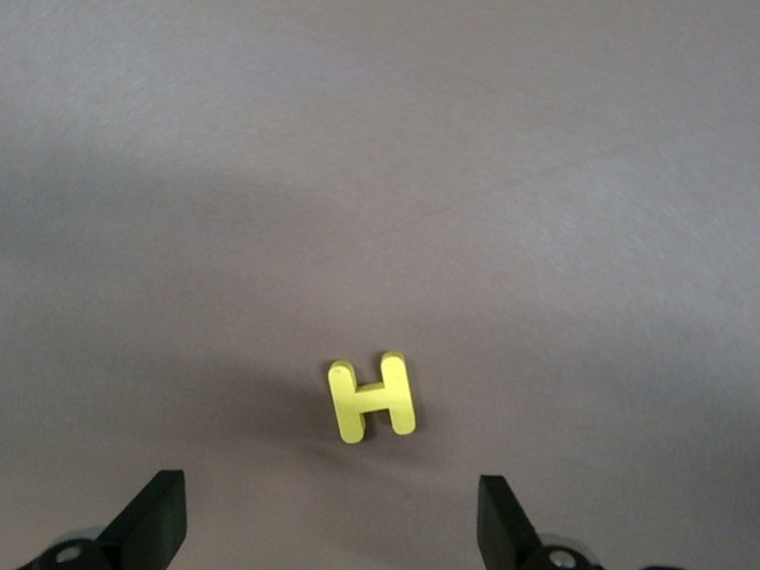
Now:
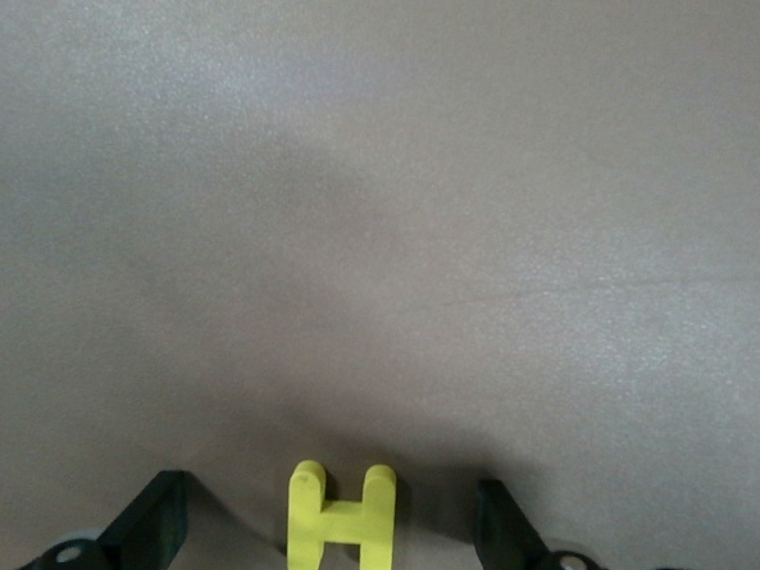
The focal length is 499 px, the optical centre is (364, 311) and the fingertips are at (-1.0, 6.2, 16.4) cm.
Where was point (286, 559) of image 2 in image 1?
[338, 429]
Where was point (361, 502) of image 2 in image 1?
[382, 378]
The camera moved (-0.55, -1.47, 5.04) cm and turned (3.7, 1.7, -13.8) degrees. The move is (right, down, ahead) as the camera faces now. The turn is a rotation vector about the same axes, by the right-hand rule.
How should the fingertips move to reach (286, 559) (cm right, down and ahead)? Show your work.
In image 1: (338, 429)
Lens distortion: small
With the camera's turn undone = (338, 429) rotated by (-3.7, -1.7, 13.8) degrees = (291, 452)
Shift in y = 452 - 559 = -107 px
Pixels from centre = 452 - 311 = 141 px
Depth = (focal length × move down - pixels from centre × move ahead) / shift = (499 × (-1.47) - 141 × 5.04) / (-107) = (-733.53 - 710.64) / (-107) = -1444.17 / (-107) = 13.5 cm
Right of the camera = (x - centre x) × depth / focal length = (286 - 364) × 13.5 / 499 = -2.1 cm
Down from the camera = (y - centre y) × depth / focal length = (559 - 311) × 13.5 / 499 = 6.7 cm
From the fingertips = (right, down, depth) - fingertips = (-2.1, 6.7, 13.5) - (-1.0, 6.2, 16.4) = (-1.1, 0.5, -2.9) cm
If I closed now, would that point be between the fingertips? maybe
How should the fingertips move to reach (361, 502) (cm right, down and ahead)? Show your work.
In image 1: (382, 378)
Lens distortion: small
With the camera's turn undone = (382, 378) rotated by (-3.7, -1.7, 13.8) degrees = (347, 411)
Shift in y = 411 - 502 = -91 px
Pixels from centre = 411 - 311 = 100 px
Depth = (focal length × move down - pixels from centre × move ahead) / shift = (499 × (-1.47) - 100 × 5.04) / (-91) = (-733.53 - 504) / (-91) = -1237.53 / (-91) = 13.6 cm
Right of the camera = (x - centre x) × depth / focal length = (361 - 364) × 13.6 / 499 = -0.1 cm
Down from the camera = (y - centre y) × depth / focal length = (502 - 311) × 13.6 / 499 = 5.2 cm
From the fingertips = (right, down, depth) - fingertips = (-0.1, 5.2, 13.6) - (-1.0, 6.2, 16.4) = (0.9, -1.0, -2.8) cm
If I closed now, would that point be between the fingertips? maybe
